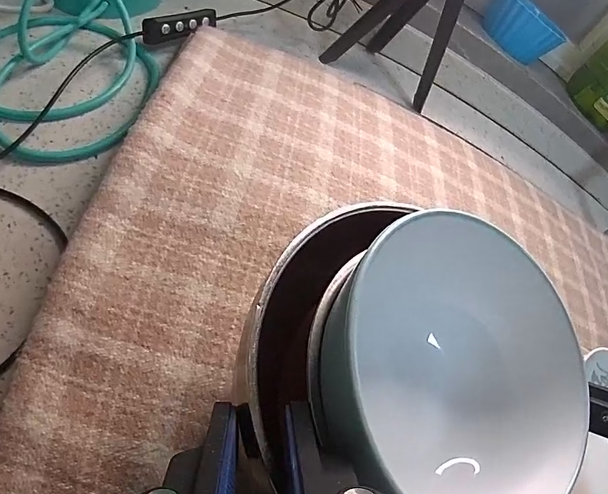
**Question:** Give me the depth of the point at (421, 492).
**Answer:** 99 mm.

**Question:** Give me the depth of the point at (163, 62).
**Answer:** 308 mm.

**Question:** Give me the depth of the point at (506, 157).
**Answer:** 494 mm.

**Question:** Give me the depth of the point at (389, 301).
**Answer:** 125 mm.

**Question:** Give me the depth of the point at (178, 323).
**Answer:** 184 mm.

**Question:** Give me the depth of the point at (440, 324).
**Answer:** 139 mm.

